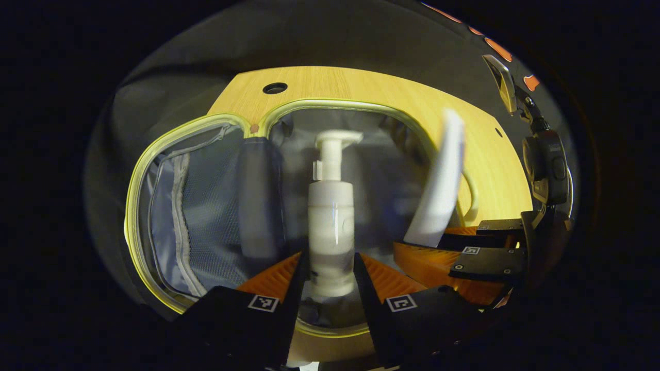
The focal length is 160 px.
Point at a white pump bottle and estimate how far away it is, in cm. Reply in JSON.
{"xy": [331, 191], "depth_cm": 13.5}
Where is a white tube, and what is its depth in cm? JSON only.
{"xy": [434, 212], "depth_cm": 12.8}
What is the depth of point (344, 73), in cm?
35.0
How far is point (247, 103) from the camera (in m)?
0.285
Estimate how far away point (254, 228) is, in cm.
13.1
